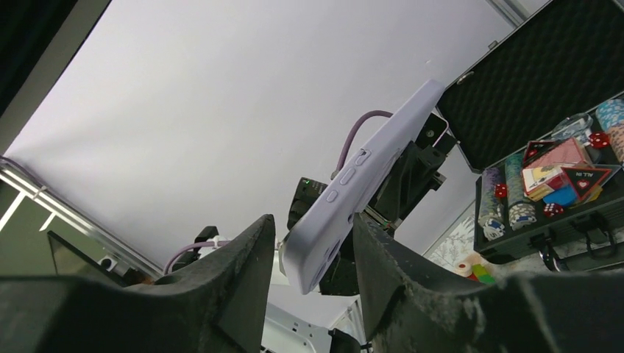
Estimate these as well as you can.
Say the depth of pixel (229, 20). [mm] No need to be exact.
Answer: 713 millimeters
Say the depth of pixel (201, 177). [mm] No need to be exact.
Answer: 787 millimeters
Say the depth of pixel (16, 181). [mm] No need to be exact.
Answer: 744 millimeters
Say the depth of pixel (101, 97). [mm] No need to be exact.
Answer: 742 millimeters
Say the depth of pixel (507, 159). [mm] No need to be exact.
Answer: 601 millimeters
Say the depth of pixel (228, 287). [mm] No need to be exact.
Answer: 67 millimeters
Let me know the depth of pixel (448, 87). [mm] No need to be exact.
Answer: 708 millimeters
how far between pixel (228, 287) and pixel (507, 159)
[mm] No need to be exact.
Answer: 661 millimeters
